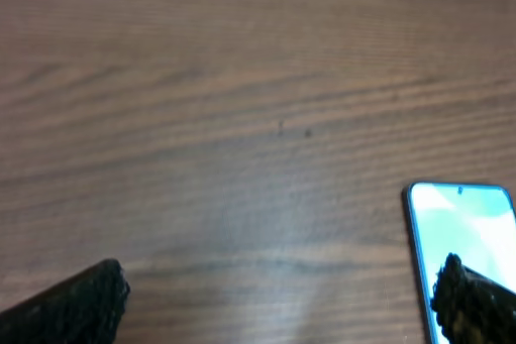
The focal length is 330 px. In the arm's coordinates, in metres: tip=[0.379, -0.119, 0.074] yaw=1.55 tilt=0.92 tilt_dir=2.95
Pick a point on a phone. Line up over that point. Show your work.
Phone: at (460, 214)
Spot straight below the gripper: (250, 295)
Gap right in the picture: about 0.129 m
Gap up in the picture: about 0.050 m
Picture right, in the arm's axes = (cos(yaw), sin(yaw)) = (cos(1.55), sin(1.55)) = (0.021, 1.000)
Picture up, in the arm's axes = (-sin(yaw), cos(yaw)) = (-1.000, 0.021)
Move = gap right * picture right + gap up * picture up = 0.129 * (0.021, 1.000) + 0.050 * (-1.000, 0.021) = (-0.047, 0.130) m
Target = tip + move = (0.379, -0.119) + (-0.047, 0.130) = (0.332, 0.011) m
Length of the move = sqrt((-0.047)^2 + 0.130^2) = 0.138 m
Lined up before the move (within 0.02 m)? 0.138 >= 0.02, so no
